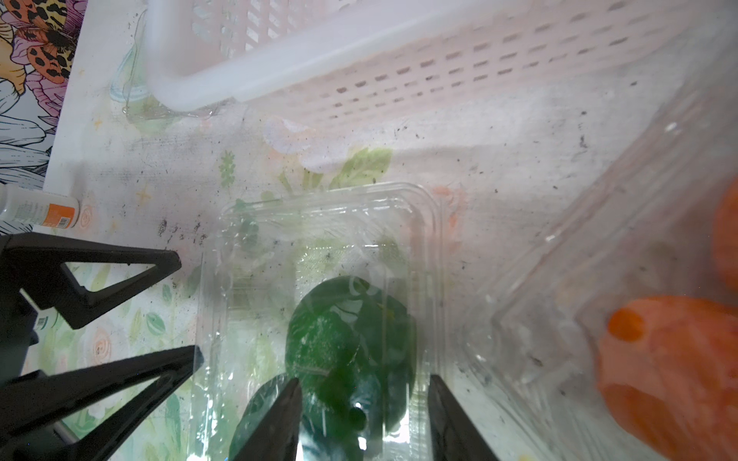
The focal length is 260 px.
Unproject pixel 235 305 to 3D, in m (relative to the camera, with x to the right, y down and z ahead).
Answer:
(-0.109, 0.053, 0.222)

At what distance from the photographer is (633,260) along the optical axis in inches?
4.82

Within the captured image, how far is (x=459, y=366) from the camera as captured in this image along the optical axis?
14.8cm

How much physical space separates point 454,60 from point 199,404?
301mm

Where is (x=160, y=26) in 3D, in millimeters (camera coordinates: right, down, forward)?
(-99, -98, 128)

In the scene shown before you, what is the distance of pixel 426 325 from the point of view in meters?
0.158

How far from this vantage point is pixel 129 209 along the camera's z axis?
0.309 m

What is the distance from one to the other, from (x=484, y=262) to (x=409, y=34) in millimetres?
114

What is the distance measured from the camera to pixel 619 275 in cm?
12.4

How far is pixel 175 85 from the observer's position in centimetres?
11.8

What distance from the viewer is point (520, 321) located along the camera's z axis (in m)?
0.138

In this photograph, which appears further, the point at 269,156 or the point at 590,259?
the point at 269,156

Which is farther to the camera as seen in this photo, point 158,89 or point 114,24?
point 114,24

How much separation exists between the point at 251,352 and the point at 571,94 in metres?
0.267

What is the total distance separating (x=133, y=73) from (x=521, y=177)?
478 millimetres

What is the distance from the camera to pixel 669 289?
0.382ft

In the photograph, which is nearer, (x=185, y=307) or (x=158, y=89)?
(x=158, y=89)
